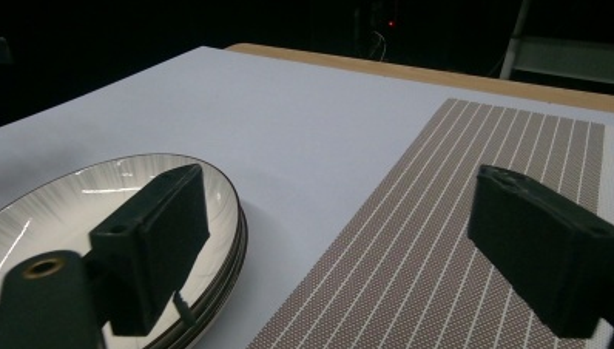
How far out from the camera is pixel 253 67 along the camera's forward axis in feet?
1.806

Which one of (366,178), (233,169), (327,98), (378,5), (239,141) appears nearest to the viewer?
(366,178)

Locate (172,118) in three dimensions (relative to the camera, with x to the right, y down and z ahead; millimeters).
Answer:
(-172, -72, 429)

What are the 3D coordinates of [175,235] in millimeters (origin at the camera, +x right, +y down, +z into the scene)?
(-32, 15, 80)

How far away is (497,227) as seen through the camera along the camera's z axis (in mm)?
85

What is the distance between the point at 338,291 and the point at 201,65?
1.605 ft

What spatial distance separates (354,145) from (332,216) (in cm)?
10.2

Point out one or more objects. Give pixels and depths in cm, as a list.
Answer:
- mat [417,244]: 23.3 cm
- plates [79,206]: 26.5 cm

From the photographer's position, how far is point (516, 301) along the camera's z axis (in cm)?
19.2

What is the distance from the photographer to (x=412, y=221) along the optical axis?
0.250 meters

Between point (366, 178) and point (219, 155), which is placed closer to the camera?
point (366, 178)

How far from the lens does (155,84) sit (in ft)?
1.729

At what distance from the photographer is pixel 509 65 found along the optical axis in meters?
1.446

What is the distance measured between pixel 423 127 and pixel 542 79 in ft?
4.777

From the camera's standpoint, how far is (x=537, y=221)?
2.86 inches

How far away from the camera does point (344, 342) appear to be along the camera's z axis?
18.6cm

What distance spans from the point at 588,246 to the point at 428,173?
23.7 centimetres

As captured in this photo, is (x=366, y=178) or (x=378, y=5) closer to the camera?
(x=366, y=178)
